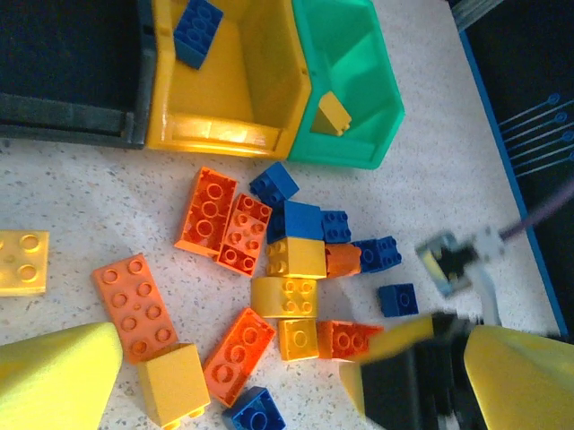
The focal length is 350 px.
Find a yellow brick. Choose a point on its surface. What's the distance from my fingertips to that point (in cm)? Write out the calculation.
Where the fingertips would meet: at (291, 342), depth ≈ 9.3 cm
Yellow brick: at (278, 297), depth ≈ 28.0 cm
Ahead = object depth − fingertip depth = 28.0 − 9.3 = 18.7 cm
Right of the fingertips ≈ -0.8 cm
Down from the fingertips ≈ 3.3 cm
Distance = √(ahead² + right² + down²) = √(18.7² + (-0.8)² + 3.3²) = 19.0 cm
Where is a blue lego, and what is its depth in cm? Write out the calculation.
Location: (194, 33)
Edge pixels: (177, 25), (213, 39)
Size in the image = √((213 − 177)² + (39 − 25)²) = 39 px
Real size ≈ 3.2 cm
Depth = focal length × real size ÷ size in the image = 350 × 3.2 ÷ 39 = 28.7 cm
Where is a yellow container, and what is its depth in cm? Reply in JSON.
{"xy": [239, 105], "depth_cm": 33.6}
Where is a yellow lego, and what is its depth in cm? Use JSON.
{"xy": [22, 246], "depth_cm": 18.0}
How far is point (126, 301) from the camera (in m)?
0.219
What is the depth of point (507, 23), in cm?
67.6
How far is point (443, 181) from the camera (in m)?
0.503
